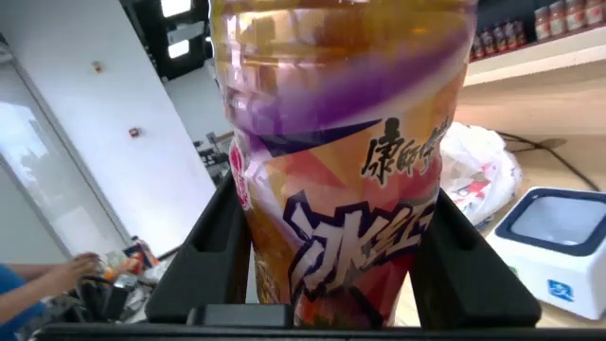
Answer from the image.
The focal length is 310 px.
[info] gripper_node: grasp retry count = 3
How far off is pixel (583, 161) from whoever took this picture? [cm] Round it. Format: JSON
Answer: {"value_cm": 49}
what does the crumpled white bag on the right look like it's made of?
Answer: it looks like thin plastic.
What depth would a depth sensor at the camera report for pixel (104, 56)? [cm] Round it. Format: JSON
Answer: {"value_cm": 241}
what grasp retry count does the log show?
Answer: 3 retries
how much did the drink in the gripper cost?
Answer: can't tell from the photo
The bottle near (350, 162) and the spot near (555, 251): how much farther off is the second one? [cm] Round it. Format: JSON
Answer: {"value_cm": 22}
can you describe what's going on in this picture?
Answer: a dark gripper is holding a bottle with a colorful orange and purple label with chinese writing, right up close to the camera. behind it on the right there's a white plastic bag, a white device with a dark panel and a shelf lined with red containers. the left side shows a pale wall and a blurry bit of someone's arm.
